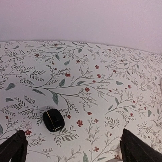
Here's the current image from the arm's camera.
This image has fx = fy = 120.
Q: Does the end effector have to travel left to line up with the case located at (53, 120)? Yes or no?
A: yes
